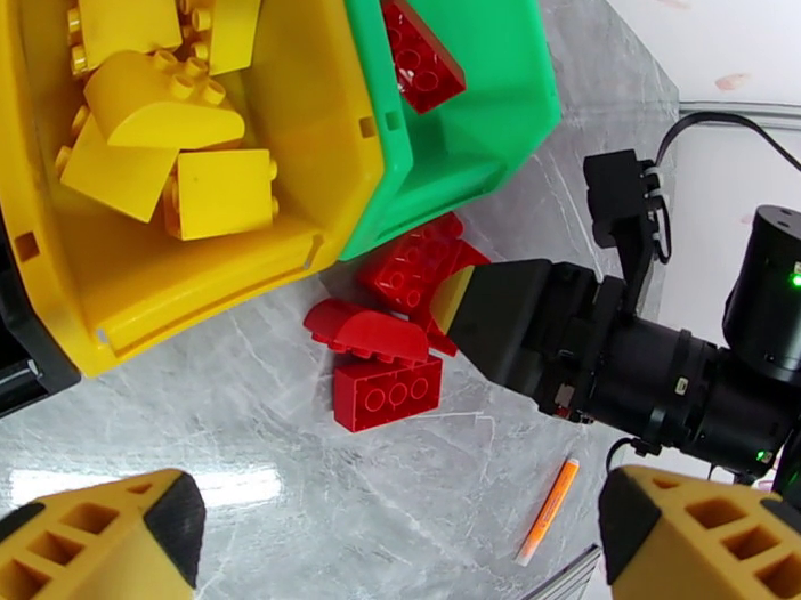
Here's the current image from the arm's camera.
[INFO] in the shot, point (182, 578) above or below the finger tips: below
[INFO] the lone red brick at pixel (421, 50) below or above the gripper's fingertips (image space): above
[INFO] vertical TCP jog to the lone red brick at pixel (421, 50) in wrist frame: 76 millimetres up
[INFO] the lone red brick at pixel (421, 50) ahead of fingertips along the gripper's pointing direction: 191 millimetres
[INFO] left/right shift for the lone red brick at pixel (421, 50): 7 millimetres to the right
